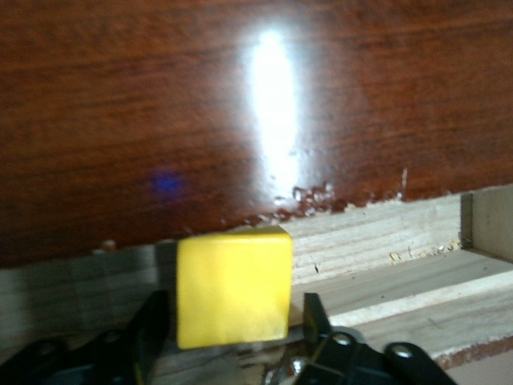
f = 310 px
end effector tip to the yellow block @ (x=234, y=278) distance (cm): 4.2
